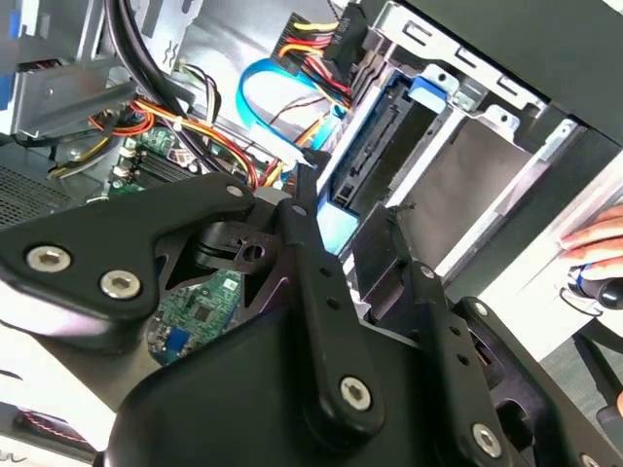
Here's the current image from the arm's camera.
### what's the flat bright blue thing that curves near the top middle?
a ribbon-style cable

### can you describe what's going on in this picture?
a black gripper is reaching over an open desktop computer case, with bundles of coloured wires, green circuit boards and metal bays inside. part of someone's hand shows at the right edge.

### Does the camera see the grey sheet-metal drive cage located at x=482, y=175 at a greater distance than the surface at x=543, y=212?
Yes

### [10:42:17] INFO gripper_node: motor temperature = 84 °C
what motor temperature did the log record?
the log recorded a motor temperature of 84 °c.

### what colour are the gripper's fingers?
the gripper's fingers are black.

